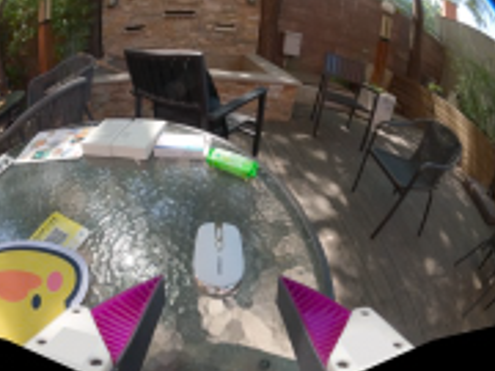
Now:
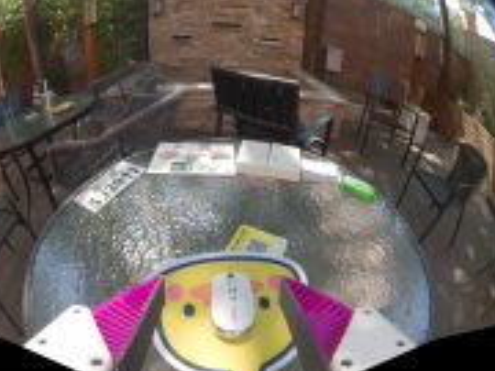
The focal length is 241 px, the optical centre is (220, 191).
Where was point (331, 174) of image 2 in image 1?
[193, 147]
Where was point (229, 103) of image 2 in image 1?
[143, 85]
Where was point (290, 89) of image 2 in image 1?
[193, 61]
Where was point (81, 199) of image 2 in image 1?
out of view
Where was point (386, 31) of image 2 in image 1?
[350, 15]
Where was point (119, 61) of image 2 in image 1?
[72, 56]
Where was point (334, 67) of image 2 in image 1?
[292, 51]
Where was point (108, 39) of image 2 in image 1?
[62, 34]
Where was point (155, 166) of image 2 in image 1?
[22, 156]
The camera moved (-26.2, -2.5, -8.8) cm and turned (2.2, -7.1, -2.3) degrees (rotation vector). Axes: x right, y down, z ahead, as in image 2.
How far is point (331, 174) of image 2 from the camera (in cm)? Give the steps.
Same point in image 1: (193, 147)
Lens distortion: too large to triangulate
Estimated depth: about 54.8 cm
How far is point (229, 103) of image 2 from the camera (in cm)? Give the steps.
Same point in image 1: (143, 85)
Lens distortion: too large to triangulate
Estimated depth: about 115.3 cm
